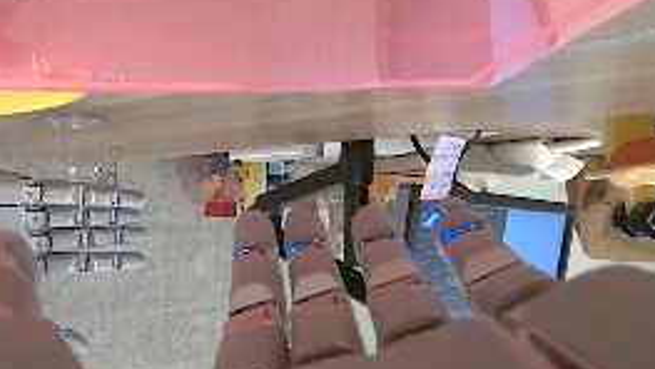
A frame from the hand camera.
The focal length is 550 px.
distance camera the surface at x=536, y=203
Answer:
Close to 104.8 cm.
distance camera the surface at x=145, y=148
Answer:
Close to 81.5 cm.
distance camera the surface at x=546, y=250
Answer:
Close to 112.1 cm.
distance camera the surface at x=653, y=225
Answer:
Close to 69.6 cm.
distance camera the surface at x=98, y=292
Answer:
Close to 102.5 cm.
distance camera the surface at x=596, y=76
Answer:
Close to 45.7 cm.
